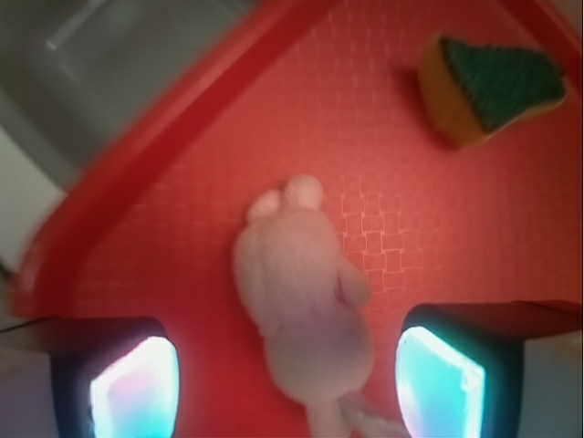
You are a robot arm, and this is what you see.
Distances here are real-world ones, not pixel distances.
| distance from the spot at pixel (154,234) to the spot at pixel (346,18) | 139 millimetres |
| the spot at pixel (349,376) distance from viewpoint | 110 millimetres |
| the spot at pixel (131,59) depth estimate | 143 millimetres |
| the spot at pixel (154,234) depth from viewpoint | 133 millimetres |
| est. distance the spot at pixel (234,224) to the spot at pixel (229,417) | 88 millimetres |
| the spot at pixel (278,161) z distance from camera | 139 millimetres |
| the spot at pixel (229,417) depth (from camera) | 133 millimetres |
